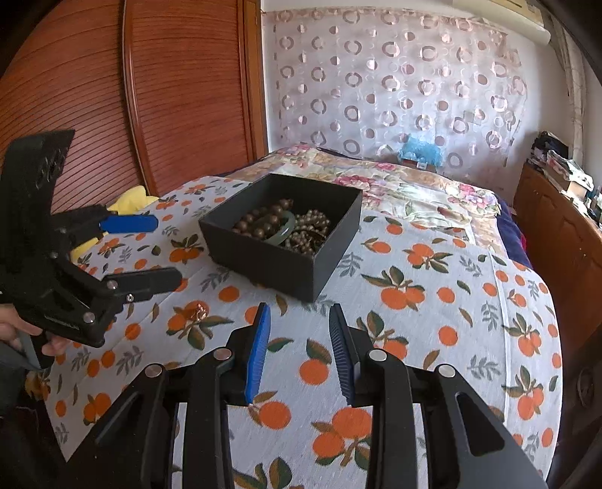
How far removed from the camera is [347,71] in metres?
1.48

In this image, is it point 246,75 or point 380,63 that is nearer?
point 246,75

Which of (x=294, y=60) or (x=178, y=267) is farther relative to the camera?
(x=294, y=60)

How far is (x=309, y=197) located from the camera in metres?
0.28

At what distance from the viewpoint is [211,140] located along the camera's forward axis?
103.0 cm

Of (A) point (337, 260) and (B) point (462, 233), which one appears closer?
(A) point (337, 260)

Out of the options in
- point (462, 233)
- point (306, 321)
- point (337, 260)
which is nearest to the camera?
point (306, 321)

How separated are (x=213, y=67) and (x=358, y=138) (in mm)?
1408

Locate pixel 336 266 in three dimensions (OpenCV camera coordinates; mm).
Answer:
(38, 13, 237)

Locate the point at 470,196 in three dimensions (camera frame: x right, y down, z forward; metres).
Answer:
(0.921, -0.310, 0.979)

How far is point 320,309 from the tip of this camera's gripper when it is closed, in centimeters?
7.2

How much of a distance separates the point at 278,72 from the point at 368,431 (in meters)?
2.46

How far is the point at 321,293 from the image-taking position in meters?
0.21

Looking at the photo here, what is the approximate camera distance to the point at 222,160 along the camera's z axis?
1149 millimetres

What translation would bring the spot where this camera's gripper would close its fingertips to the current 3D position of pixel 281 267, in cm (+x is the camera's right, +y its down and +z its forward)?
(-1.6, -2.5, 6.0)

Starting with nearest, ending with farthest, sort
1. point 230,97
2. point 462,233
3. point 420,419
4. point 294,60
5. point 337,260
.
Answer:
point 420,419 → point 337,260 → point 462,233 → point 230,97 → point 294,60

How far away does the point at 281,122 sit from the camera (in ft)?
6.75

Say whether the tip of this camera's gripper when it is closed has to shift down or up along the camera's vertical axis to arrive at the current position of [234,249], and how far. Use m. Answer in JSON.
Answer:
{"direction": "up", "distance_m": 0.041}

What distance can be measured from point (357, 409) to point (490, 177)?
7.064 ft

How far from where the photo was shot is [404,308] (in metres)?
0.19

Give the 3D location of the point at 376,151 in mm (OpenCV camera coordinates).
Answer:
(678, -915, 1845)

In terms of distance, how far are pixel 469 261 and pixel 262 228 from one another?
25.2cm

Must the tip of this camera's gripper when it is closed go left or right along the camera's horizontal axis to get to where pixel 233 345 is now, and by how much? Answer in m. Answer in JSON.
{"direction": "left", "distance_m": 0.028}

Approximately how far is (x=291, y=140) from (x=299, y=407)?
2.36m

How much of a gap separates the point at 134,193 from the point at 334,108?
1820mm

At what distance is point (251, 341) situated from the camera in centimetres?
8.8

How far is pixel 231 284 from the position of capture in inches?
8.82
